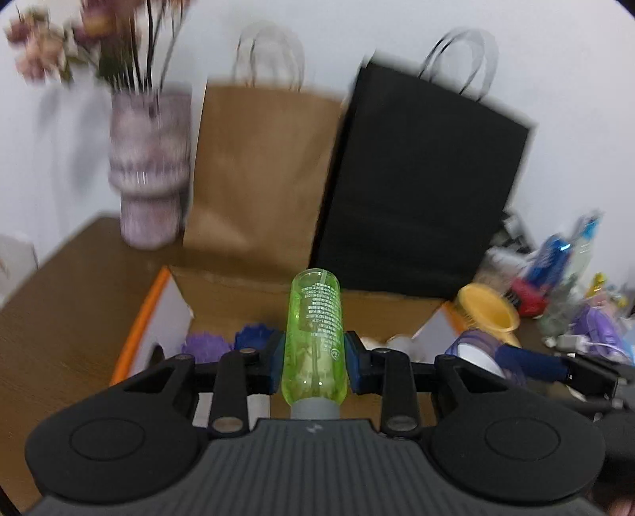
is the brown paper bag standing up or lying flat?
standing upright

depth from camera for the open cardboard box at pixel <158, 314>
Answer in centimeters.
24.0 centimetres

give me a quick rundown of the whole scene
A black gripper is in the foreground with a clear green bottle between its jaws, in front of an open cardboard box on a brown table. Behind the box are a brown paper bag, a black paper bag and a vase of flowers against a white wall. A cluttered pile of colorful items sits on the right.

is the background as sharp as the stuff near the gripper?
No, the background looks softer and blurrier than the gripper area.

